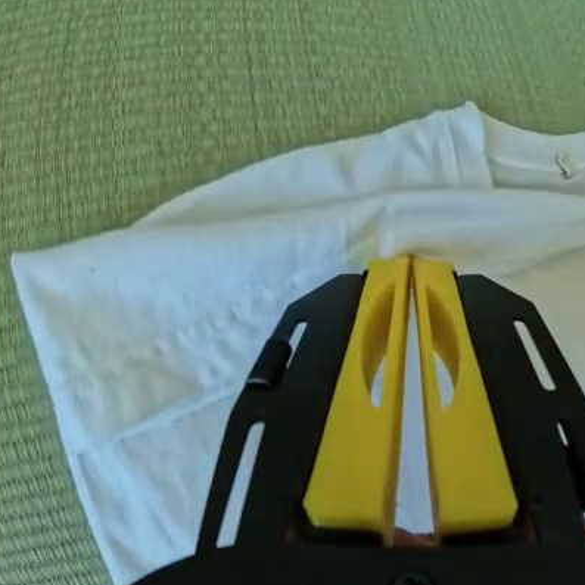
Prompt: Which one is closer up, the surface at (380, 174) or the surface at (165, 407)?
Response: The surface at (165, 407)

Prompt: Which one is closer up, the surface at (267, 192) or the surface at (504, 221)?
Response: The surface at (267, 192)

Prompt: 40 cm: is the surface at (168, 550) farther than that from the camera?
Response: No

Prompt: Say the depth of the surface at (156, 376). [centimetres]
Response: About 20.2 cm

